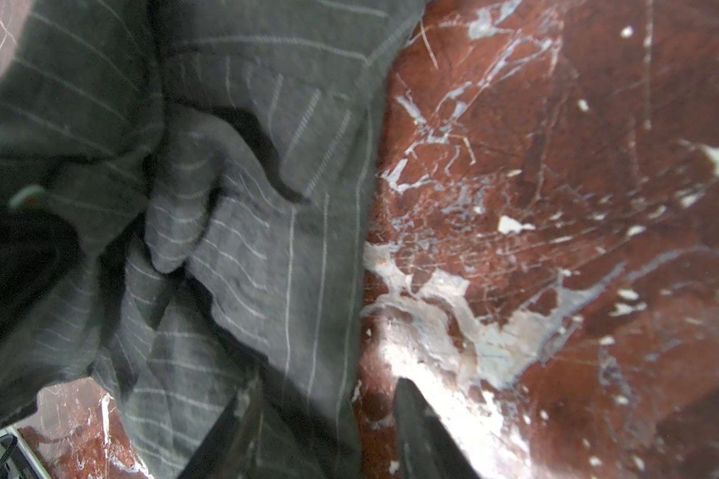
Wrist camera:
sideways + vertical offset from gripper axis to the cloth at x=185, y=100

left by 4.9 cm; up by 6.9 cm

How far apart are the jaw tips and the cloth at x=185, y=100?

10.3 cm

